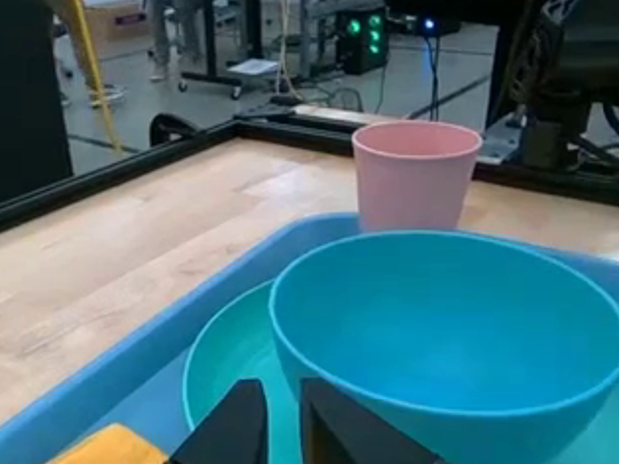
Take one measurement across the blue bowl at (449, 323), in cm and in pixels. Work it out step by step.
Real size ≈ 15.0 cm
Edge pixels: (295, 262), (600, 408)
Apparent size = sqrt((600 - 295)^2 + (408 - 262)^2) = 338 px
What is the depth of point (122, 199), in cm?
66.8
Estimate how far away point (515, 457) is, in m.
0.237
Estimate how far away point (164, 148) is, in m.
0.769
